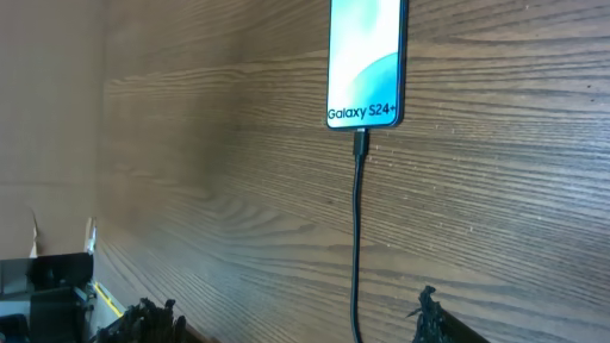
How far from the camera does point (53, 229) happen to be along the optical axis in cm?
76.8

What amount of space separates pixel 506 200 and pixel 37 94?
2.692ft

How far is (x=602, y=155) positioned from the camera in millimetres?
218

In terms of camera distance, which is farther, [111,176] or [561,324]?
[111,176]

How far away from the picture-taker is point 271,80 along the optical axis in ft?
1.384

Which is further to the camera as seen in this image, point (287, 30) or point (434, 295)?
point (287, 30)

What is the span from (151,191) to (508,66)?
54.6 cm

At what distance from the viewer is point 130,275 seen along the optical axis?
687 millimetres

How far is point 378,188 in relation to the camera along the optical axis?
32.2 cm

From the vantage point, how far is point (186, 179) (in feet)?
1.801

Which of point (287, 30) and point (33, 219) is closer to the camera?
point (287, 30)

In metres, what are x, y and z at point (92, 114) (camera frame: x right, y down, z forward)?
(-0.452, -0.120, 0.811)

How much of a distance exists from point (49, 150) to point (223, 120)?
1.593 ft

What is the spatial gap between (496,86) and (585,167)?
7.3cm

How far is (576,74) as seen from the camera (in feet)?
0.750

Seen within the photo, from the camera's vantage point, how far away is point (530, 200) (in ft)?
0.795

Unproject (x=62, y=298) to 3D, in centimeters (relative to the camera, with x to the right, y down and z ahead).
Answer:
(-191.8, 100.4, 296.7)

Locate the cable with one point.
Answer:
[356,272]
